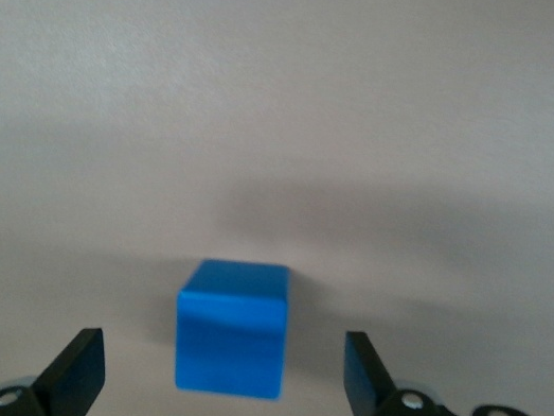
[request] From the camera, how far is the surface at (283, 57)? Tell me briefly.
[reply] Along the camera's viewing axis, the surface at (283, 57) is 8.3 inches out.
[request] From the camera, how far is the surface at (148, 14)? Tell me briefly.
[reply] Along the camera's viewing axis, the surface at (148, 14) is 8.2 inches out.
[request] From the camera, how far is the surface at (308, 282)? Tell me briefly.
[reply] Along the camera's viewing axis, the surface at (308, 282) is 9.1 inches out.
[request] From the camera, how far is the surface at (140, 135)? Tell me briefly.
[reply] Along the camera's viewing axis, the surface at (140, 135) is 8.6 inches out.
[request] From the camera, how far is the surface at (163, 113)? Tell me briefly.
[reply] Along the camera's viewing axis, the surface at (163, 113) is 8.5 inches out.
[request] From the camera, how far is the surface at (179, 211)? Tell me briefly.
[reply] Along the camera's viewing axis, the surface at (179, 211) is 8.9 inches out.
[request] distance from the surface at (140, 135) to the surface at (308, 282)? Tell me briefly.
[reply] The distance from the surface at (140, 135) to the surface at (308, 282) is 4.8 inches.
